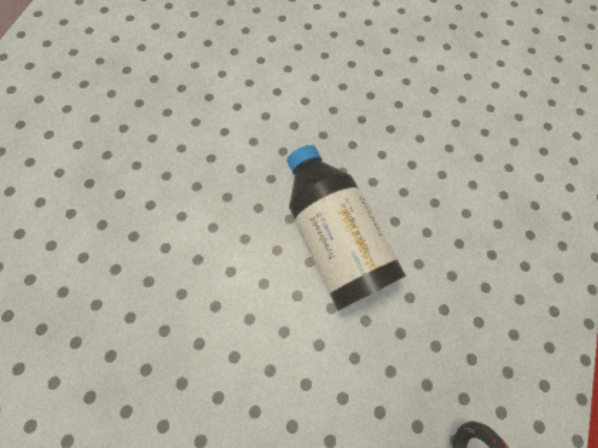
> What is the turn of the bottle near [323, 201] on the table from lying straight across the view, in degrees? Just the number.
65
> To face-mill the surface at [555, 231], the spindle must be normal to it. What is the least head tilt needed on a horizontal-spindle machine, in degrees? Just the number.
90
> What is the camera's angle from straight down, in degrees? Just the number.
15
